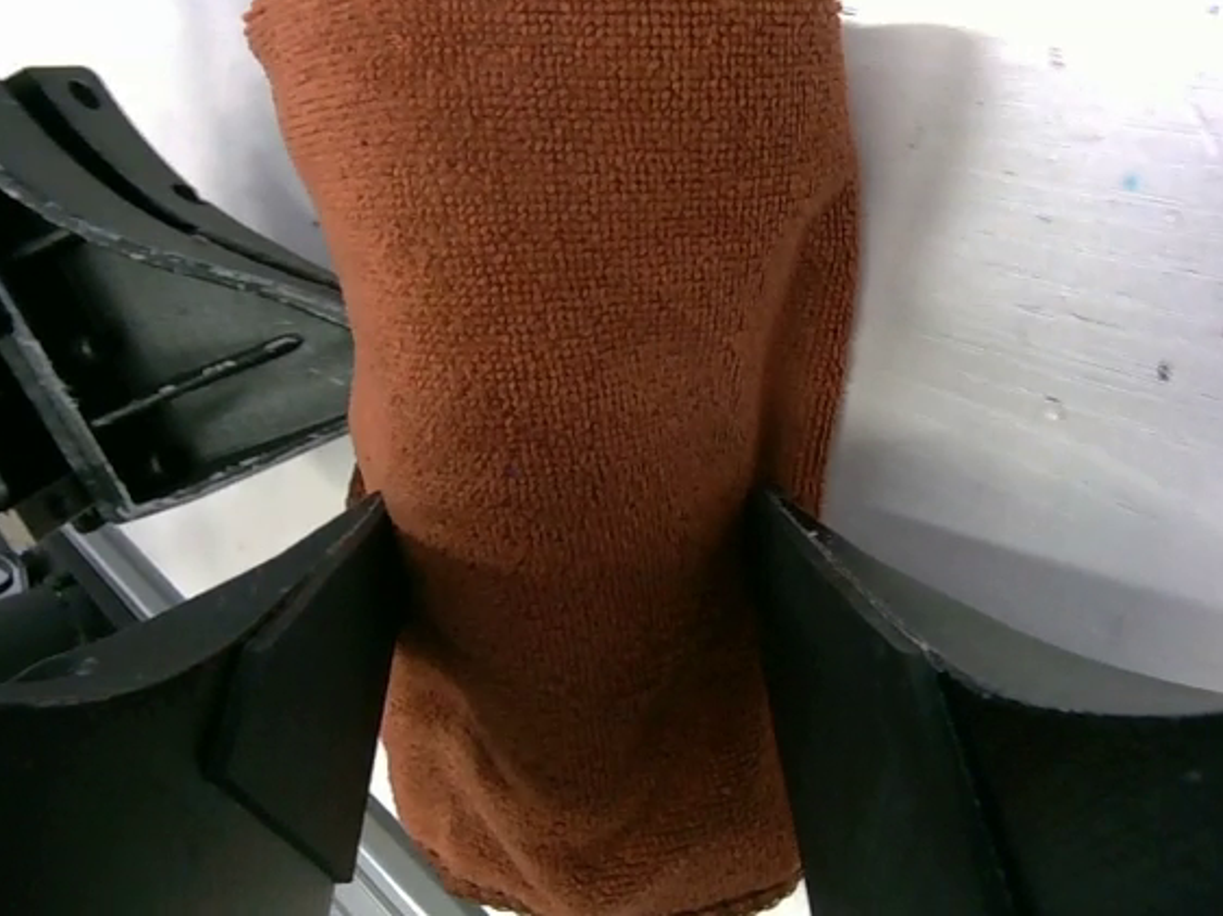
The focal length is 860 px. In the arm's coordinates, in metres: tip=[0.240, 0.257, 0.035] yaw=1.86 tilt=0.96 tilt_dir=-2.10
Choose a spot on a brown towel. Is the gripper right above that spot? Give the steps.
Brown towel: pixel (569, 133)
Going straight down, the gripper lands at: (575, 510)
Offset right in the picture ≈ 0.024 m
Offset up in the picture ≈ 0.061 m
Picture right, in the arm's axes = (cos(yaw), sin(yaw)) = (cos(1.86), sin(1.86)) = (-0.285, 0.958)
Picture up, in the arm's axes = (-sin(yaw), cos(yaw)) = (-0.958, -0.285)
Move = offset right × picture right + offset up × picture up = 0.024 × (-0.285, 0.958) + 0.061 × (-0.958, -0.285) = (-0.065, 0.006) m
New position = tip + move = (0.240, 0.257) + (-0.065, 0.006) = (0.175, 0.263) m
Length of the move = √((-0.065)² + 0.006²) = 0.065 m
Lined up (within 0.02 m)? 0.065 ≥ 0.02, so no
